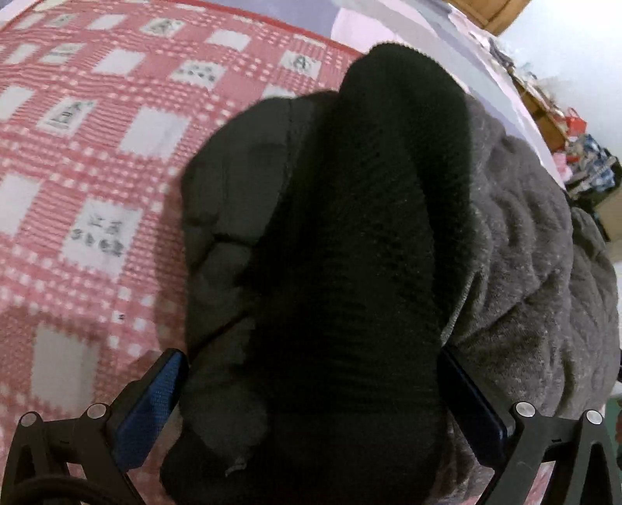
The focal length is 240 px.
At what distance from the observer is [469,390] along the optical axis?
0.063 meters

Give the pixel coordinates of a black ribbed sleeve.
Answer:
(373, 218)

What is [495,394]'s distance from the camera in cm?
5.4

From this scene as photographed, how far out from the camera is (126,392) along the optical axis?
0.193ft

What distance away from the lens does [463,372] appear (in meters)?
0.071

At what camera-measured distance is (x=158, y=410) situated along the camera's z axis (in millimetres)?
65

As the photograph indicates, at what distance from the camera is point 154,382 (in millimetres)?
68
